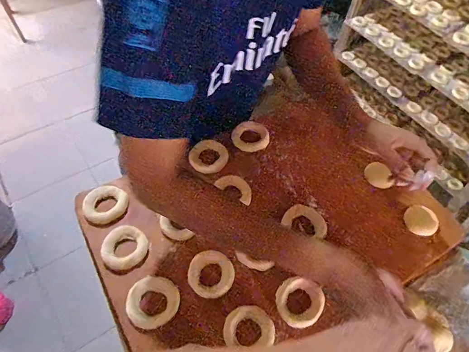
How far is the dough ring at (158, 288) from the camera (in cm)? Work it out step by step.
Endpoints: (125, 302), (179, 302)
Physical span ~ 8.5 cm
Span in pixels = 179 - 125 = 54 px
Focal length ~ 350 px
Distance = focal length * physical span / span in pixels = 350 * 8.5 / 54 = 55.1 cm
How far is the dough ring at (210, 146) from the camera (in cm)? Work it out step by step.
Endpoints: (188, 157), (228, 157)
Physical span ~ 8.0 cm
Span in pixels = 228 - 188 = 40 px
Distance = focal length * physical span / span in pixels = 350 * 8.0 / 40 = 70.0 cm
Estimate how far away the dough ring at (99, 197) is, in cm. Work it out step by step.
Endpoints: (82, 205), (128, 205)
Physical span ~ 8.4 cm
Span in pixels = 128 - 82 = 46 px
Distance = focal length * physical span / span in pixels = 350 * 8.4 / 46 = 63.9 cm
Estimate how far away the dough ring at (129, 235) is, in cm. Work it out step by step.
Endpoints: (100, 248), (148, 248)
Physical span ~ 8.0 cm
Span in pixels = 148 - 100 = 48 px
Distance = focal length * physical span / span in pixels = 350 * 8.0 / 48 = 58.3 cm
